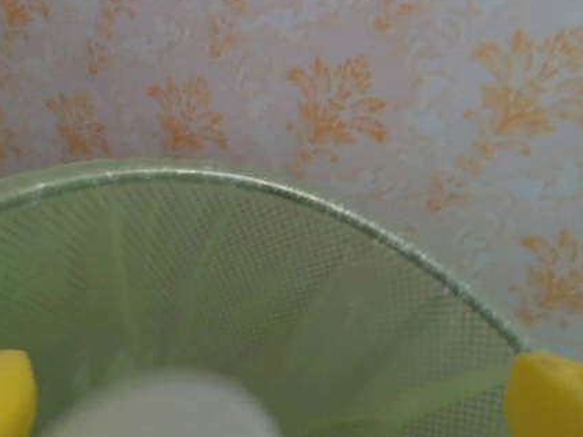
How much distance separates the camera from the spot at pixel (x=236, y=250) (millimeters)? Approximately 219 millimeters.
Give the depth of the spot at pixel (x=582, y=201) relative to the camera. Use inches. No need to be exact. Approximately 10 inches.
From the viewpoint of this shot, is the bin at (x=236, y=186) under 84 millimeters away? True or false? False.
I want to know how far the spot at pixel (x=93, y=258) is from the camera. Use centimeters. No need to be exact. Approximately 20 centimeters.
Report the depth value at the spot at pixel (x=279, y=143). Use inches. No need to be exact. Approximately 12 inches.
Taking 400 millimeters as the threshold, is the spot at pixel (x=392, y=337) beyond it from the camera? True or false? False.
